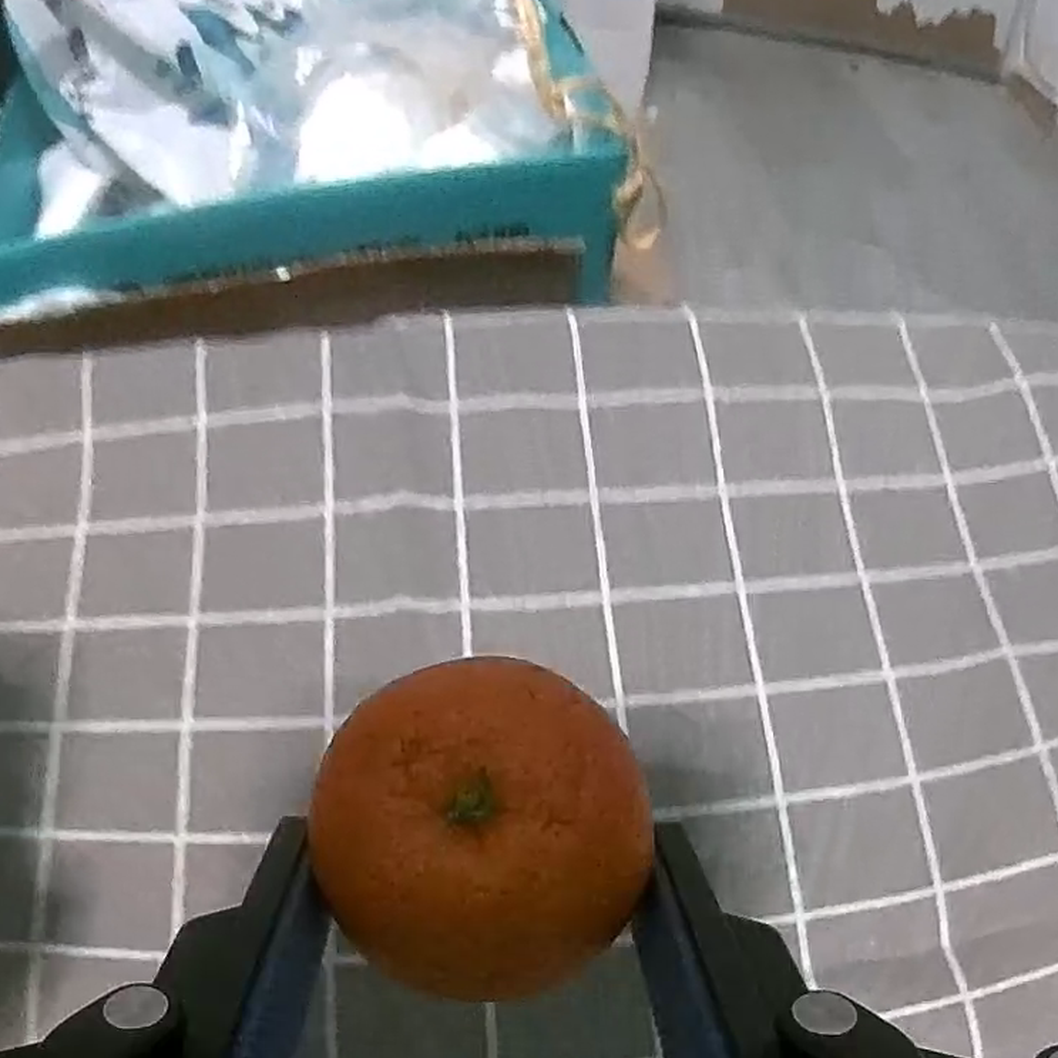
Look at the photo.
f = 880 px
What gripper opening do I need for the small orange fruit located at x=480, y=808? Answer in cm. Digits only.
3.9
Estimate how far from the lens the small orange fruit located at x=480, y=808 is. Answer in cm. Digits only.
9.3
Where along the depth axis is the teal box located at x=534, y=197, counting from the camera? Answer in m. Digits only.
0.388
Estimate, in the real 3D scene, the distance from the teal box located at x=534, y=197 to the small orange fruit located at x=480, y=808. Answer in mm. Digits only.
373
